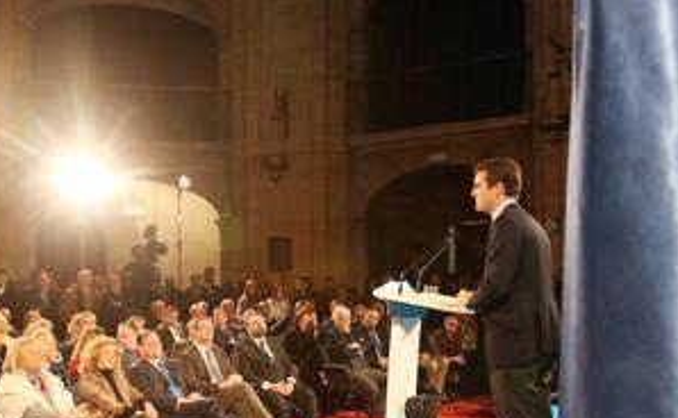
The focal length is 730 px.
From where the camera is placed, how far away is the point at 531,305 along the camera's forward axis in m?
3.14

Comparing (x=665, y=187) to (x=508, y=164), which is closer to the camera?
(x=665, y=187)

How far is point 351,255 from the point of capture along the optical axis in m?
14.0

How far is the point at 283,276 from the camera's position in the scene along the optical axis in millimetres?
14072

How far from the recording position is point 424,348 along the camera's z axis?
10.3m

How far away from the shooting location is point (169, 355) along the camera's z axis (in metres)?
7.83

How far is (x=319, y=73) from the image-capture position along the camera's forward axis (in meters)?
14.5

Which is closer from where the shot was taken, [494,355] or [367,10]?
[494,355]

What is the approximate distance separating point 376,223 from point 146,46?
6323 millimetres

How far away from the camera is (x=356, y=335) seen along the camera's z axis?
9.24 meters

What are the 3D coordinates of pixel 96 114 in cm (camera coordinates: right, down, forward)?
(-482, -183, 1525)

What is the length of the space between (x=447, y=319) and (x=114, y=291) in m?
5.06

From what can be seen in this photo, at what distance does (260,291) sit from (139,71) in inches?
253

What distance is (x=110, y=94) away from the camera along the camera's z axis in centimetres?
1548

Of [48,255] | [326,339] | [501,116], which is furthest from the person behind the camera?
[48,255]

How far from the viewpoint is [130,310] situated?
446 inches

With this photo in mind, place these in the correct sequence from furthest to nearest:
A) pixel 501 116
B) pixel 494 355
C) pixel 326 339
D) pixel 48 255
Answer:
pixel 48 255, pixel 501 116, pixel 326 339, pixel 494 355

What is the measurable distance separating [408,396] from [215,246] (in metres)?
13.5

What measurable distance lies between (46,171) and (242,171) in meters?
3.55

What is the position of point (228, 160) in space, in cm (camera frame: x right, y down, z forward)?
(-217, -93, 1490)

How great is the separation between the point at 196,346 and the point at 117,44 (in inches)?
434

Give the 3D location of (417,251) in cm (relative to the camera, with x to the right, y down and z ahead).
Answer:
(167, 91, 1525)

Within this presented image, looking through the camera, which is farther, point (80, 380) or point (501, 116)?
point (501, 116)
